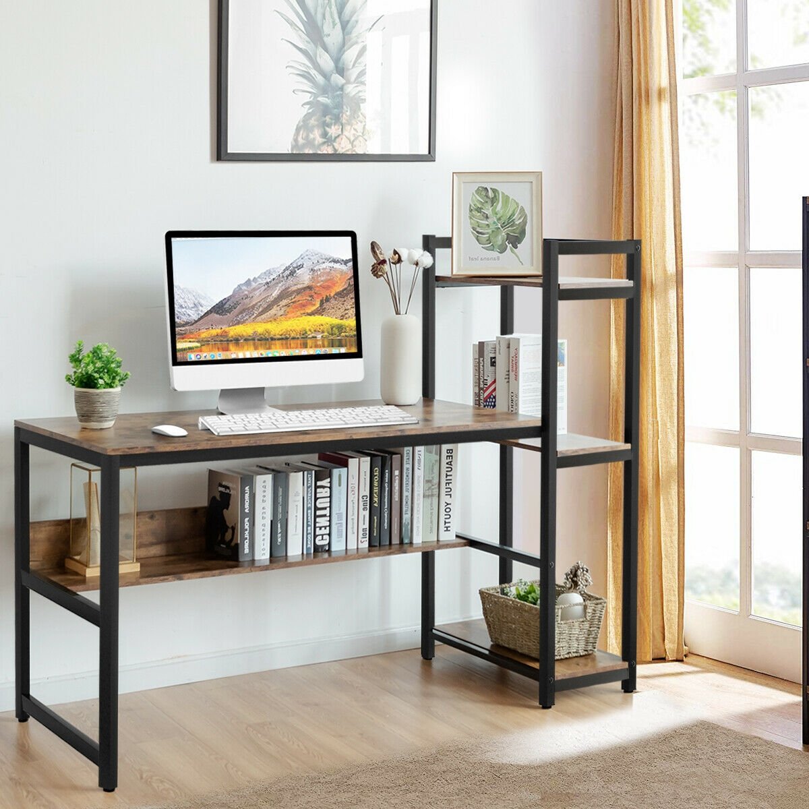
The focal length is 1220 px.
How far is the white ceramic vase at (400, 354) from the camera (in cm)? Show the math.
Edges: (400, 314), (400, 406)
True size ≈ 24.0 cm
Size in the image = 406 − 314 = 92 px
Distance = focal length × true size ÷ size in the image = 1220 × 24.0 ÷ 92 = 318.3 cm
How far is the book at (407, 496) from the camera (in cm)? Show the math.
Edges: (407, 447), (406, 544)
True size ≈ 25.7 cm
Size in the image = √((407 − 406)² + (544 − 447)²) = 97 px
Distance = focal length × true size ÷ size in the image = 1220 × 25.7 ÷ 97 = 323.2 cm
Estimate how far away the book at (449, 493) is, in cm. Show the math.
Edges: (449, 444), (446, 541)
True size ≈ 26.0 cm
Size in the image = √((449 − 446)² + (541 − 444)²) = 97 px
Distance = focal length × true size ÷ size in the image = 1220 × 26.0 ÷ 97 = 327.0 cm
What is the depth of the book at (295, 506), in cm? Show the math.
Edges: (295, 468), (293, 557)
True size ≈ 22.2 cm
Size in the image = √((295 − 293)² + (557 − 468)²) = 89 px
Distance = focal length × true size ÷ size in the image = 1220 × 22.2 ÷ 89 = 304.3 cm
